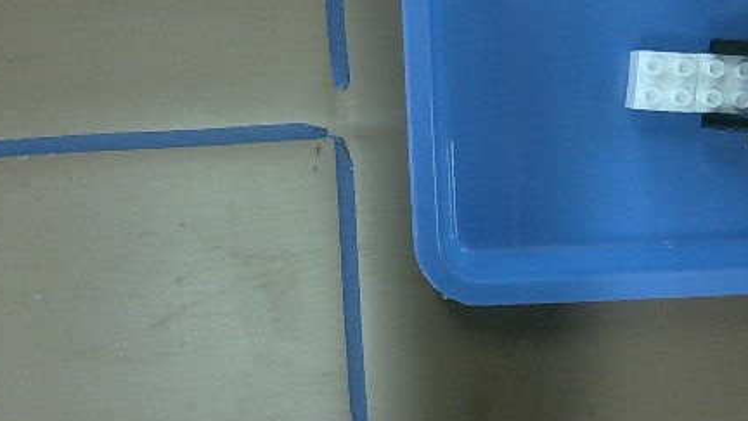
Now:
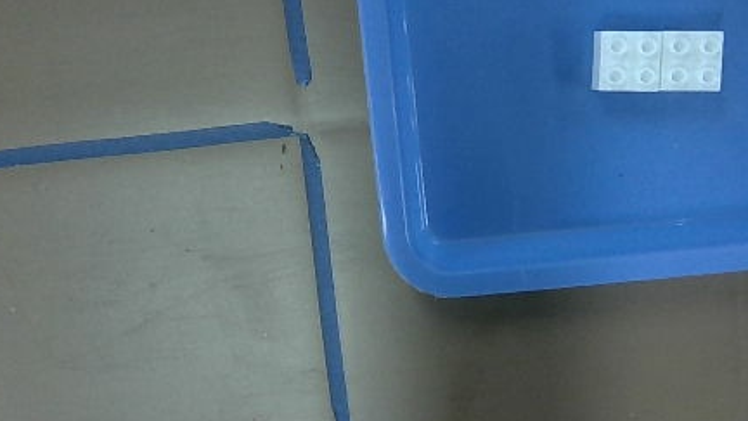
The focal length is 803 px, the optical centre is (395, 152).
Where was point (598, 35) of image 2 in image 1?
[635, 54]
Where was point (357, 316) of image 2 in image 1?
[381, 320]
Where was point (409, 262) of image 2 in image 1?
[439, 269]
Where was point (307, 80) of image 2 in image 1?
[345, 84]
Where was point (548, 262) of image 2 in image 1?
[576, 276]
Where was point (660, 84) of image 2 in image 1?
[694, 105]
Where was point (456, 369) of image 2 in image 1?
[476, 379]
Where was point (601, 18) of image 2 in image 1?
[639, 38]
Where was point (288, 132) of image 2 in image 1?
[323, 134]
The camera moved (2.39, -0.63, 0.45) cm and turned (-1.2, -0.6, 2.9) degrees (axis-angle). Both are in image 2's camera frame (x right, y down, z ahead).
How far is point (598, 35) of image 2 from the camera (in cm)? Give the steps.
Match in image 1: (635, 54)
Lens distortion: small
With the camera's turn undone = (635, 54) rotated by (1.2, 0.6, -2.9) degrees = (639, 24)
Shift in x = 639 - 598 = 41 px
Pixels from centre = 639 - 395 = 244 px
Depth = (focal length * move right - pixels from centre * move ahead) / shift = (803 * 2.39 - 244 * 0.45) / 41 = (1919.17 - 109.8) / 41 = 1809.37 / 41 = 44.1 cm
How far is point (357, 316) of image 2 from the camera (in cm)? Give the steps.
Match in image 1: (381, 320)
Lens distortion: small
With the camera's turn undone = (381, 320) rotated by (1.2, 0.6, -2.9) degrees = (398, 303)
Shift in x = 398 - 357 = 41 px
Pixels from centre = 398 - 395 = 3 px
Depth = (focal length * move right - pixels from centre * move ahead) / shift = (803 * 2.39 - 3 * 0.45) / 41 = (1919.17 - 1.35) / 41 = 1917.82 / 41 = 46.8 cm
